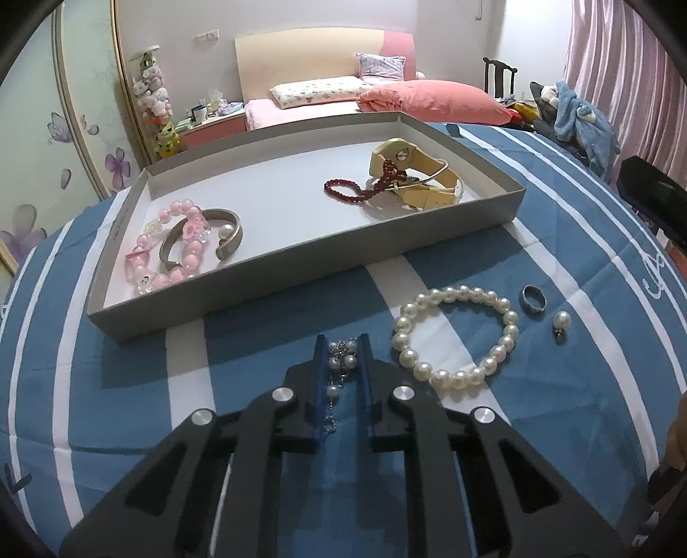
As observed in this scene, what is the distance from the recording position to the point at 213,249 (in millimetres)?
171

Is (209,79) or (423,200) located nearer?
(423,200)

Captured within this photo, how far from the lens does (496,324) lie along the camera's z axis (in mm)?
135

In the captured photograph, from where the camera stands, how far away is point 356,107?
135.5cm

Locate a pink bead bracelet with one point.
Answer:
[171, 253]

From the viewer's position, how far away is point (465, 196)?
216mm

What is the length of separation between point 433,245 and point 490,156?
0.758 feet

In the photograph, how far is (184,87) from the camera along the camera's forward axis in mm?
1292

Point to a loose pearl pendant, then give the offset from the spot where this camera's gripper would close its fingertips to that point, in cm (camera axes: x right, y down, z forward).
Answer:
(560, 323), offset (14.0, -0.7, -0.6)

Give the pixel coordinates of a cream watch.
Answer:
(412,171)

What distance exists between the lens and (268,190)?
22.2 centimetres

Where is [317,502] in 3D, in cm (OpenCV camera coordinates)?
(-1.1, 9.4, 8.2)

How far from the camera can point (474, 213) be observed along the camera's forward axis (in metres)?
0.163

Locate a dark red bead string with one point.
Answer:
(348, 190)

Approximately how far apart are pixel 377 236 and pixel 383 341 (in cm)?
5.7

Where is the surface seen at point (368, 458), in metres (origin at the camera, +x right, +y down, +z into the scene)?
(0.011, 0.077, 0.095)

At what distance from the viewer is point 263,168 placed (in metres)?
0.250

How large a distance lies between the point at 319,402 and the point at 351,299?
0.254 ft

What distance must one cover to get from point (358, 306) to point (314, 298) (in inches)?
0.99

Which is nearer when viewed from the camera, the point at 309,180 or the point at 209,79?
the point at 309,180

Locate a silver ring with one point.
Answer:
[533,296]

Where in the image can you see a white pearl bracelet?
[455, 335]

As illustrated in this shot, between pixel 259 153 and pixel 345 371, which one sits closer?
pixel 345 371
